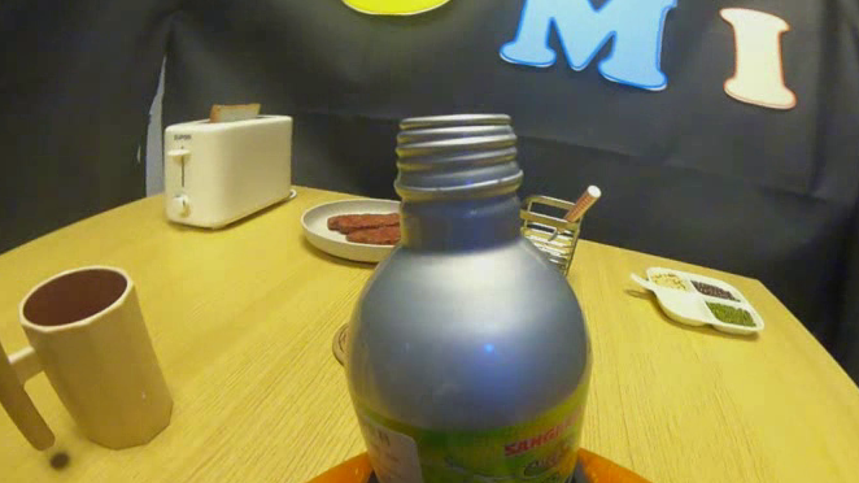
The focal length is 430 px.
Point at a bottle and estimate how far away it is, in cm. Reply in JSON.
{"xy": [469, 361], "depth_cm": 8.2}
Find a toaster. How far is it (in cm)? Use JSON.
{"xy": [227, 169], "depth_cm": 50.3}
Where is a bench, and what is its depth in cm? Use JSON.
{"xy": [745, 414], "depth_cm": 28.7}
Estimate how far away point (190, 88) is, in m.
0.804
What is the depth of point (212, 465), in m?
0.193
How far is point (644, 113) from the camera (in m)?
0.678
